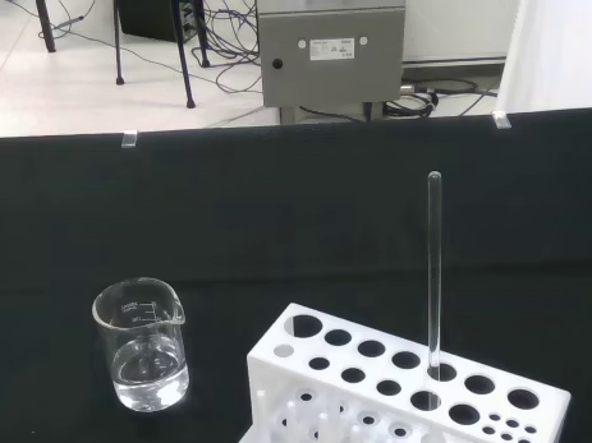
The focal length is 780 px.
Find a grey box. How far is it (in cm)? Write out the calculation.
Pixel: (331, 52)
Endpoints: (261, 53), (402, 53)
Span in pixels = 402 − 261 = 141 px
True span ≈ 44.2 cm
Depth = focal length × true span ÷ span in pixels = 780 × 44.2 ÷ 141 = 244.5 cm
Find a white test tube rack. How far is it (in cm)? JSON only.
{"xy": [404, 428], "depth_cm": 55.2}
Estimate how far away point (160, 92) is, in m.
2.883
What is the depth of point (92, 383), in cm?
69.8
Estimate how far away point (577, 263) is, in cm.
82.0
